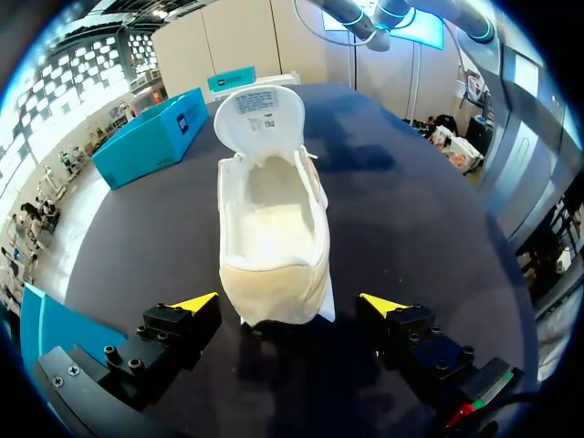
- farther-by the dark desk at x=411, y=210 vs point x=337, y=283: 5 centimeters
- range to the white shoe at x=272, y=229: 22 centimeters
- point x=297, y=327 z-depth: 17 centimeters
